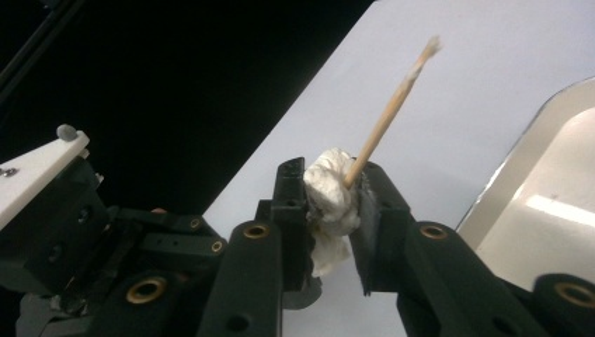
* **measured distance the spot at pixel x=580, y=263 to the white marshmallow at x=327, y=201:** 5.7 inches
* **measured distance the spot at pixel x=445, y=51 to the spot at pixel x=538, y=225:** 7.6 inches
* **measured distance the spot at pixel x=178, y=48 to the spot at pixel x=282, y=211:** 20.5 inches
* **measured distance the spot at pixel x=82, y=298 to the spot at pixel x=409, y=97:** 11.3 inches
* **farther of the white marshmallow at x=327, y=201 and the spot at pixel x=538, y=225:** The spot at pixel x=538, y=225
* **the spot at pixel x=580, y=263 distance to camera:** 5.8 inches
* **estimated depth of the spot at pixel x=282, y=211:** 3.0 inches
